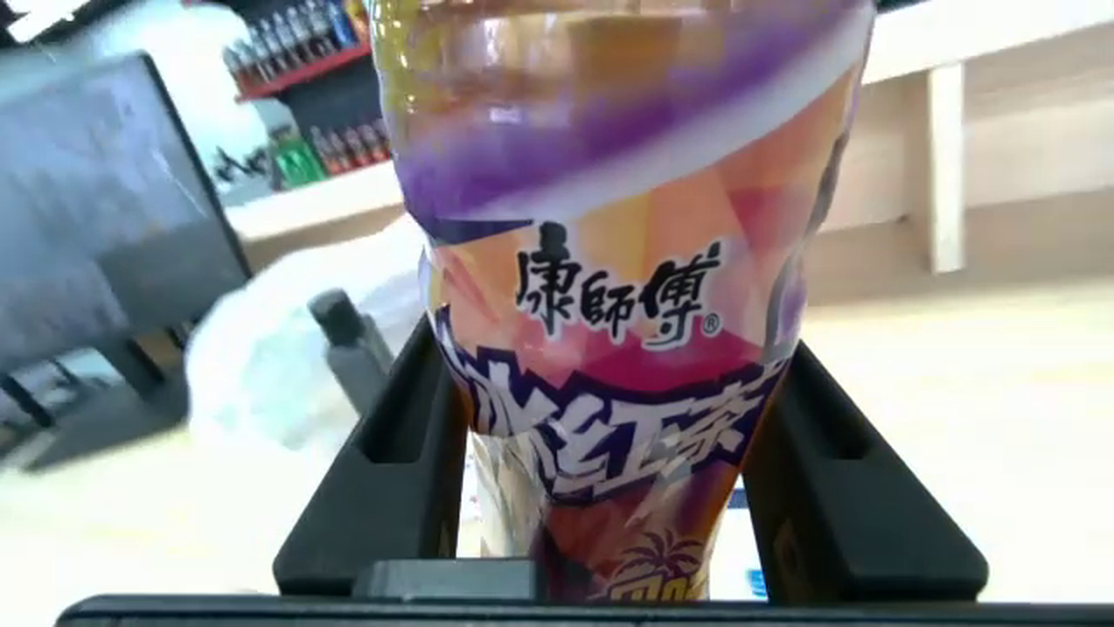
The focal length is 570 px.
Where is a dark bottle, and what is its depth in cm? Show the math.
Location: (357, 356)
Endpoints: (328, 362), (378, 333)
Size in the image = sqrt((378 - 328)^2 + (362 - 333)^2) = 58 px
Real size: about 4.4 cm
Distance = focal length * real size / size in the image = 570 * 4.4 / 58 = 43.2 cm
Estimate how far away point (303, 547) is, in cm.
7.0
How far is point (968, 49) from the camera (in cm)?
35.7
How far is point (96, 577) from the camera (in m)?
0.484
